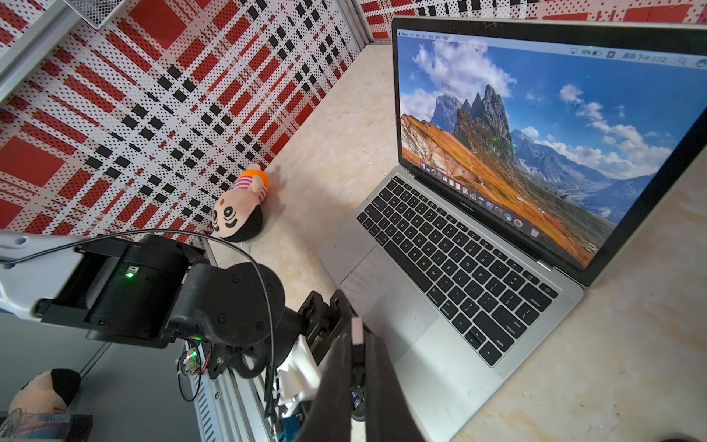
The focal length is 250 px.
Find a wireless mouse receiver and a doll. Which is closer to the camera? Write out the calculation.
Wireless mouse receiver: at (356, 330), depth ≈ 9.5 cm
Doll: at (242, 207), depth ≈ 53.4 cm
Depths: 9.5 < 53.4
Closer: wireless mouse receiver
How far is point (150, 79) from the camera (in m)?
0.535
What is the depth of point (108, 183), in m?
0.563
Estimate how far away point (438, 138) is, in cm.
33.9
